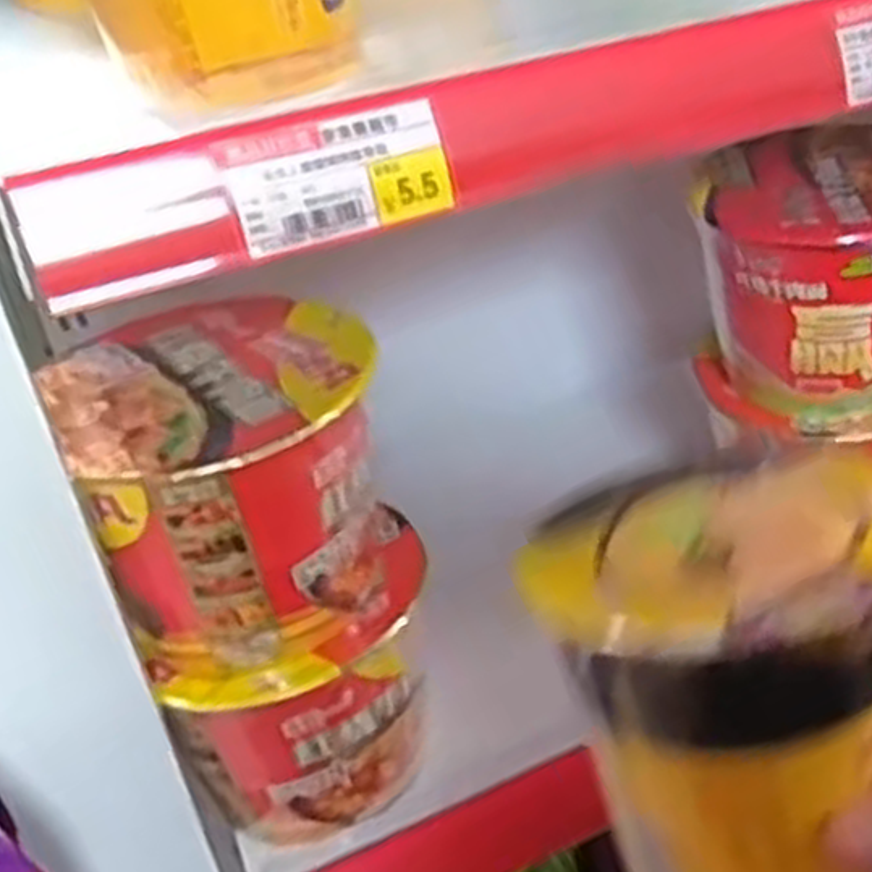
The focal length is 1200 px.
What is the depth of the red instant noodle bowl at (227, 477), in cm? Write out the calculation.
Opposite edges: (231, 298), (231, 658)
True span: about 14.6 cm
Span in pixels = 658 - 298 = 360 px
Depth = focal length * true span / span in pixels = 1200 * 14.6 / 360 = 48.7 cm
